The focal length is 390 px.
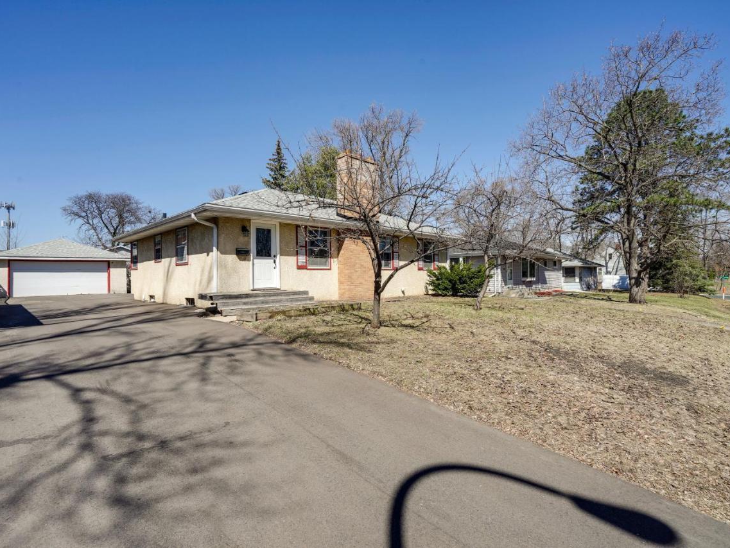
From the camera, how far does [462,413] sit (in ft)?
14.2

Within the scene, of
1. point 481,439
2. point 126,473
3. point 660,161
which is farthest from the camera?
point 660,161

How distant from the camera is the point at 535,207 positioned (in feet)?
53.2

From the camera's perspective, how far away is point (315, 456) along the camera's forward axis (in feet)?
10.6

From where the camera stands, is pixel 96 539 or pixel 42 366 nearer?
pixel 96 539

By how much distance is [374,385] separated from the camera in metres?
5.11

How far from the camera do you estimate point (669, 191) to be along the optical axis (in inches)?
661

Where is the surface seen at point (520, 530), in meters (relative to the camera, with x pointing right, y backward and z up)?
(0.96, -2.44, -1.59)

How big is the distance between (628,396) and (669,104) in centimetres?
1720

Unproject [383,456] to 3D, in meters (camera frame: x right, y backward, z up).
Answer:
(0.15, -3.30, -1.53)

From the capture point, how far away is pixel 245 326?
857 centimetres

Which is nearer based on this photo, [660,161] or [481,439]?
[481,439]

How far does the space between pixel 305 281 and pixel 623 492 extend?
36.5 ft

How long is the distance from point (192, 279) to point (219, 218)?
2.66 m

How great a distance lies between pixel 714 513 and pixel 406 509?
220 centimetres

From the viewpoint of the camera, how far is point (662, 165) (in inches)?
651

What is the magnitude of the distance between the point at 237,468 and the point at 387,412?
177cm

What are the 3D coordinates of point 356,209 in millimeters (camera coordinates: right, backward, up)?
(-180, -8029, 1327)

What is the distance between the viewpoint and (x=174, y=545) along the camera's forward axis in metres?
2.16

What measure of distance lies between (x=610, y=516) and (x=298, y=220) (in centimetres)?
1103

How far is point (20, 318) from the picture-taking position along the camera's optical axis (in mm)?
10241

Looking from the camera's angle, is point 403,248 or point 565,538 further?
point 403,248

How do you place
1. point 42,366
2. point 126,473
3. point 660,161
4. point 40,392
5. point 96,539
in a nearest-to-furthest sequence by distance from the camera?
point 96,539
point 126,473
point 40,392
point 42,366
point 660,161
